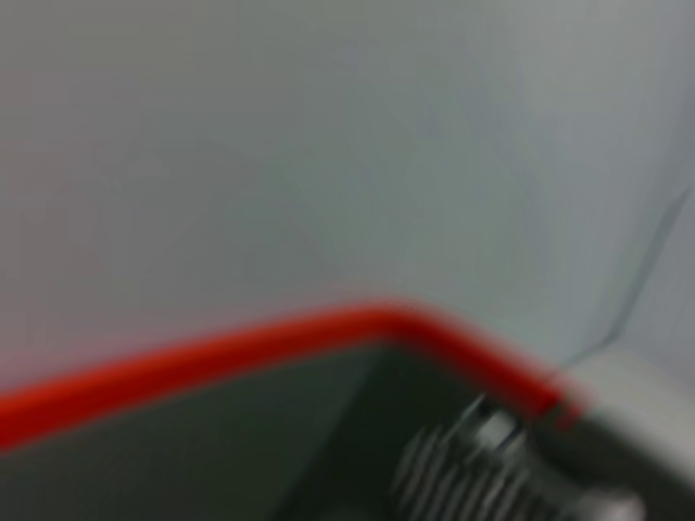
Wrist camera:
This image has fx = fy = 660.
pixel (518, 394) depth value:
404 mm
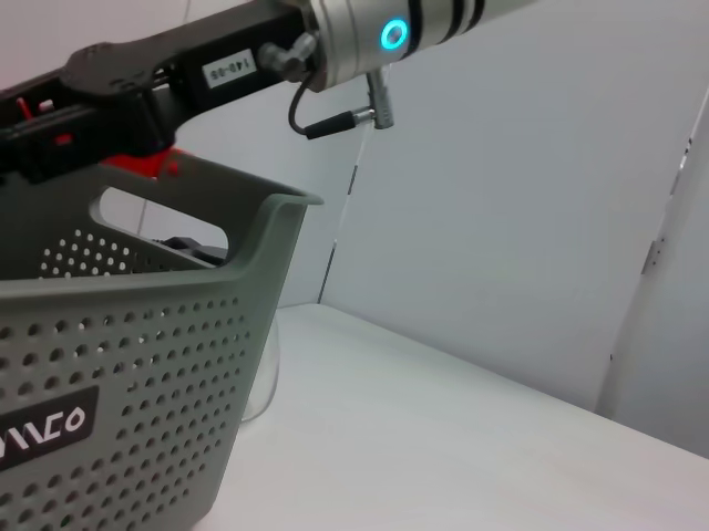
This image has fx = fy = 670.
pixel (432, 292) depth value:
918 mm
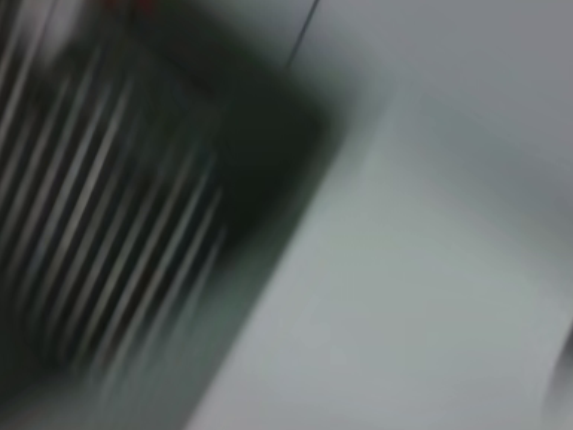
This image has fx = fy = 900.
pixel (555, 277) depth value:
765 mm
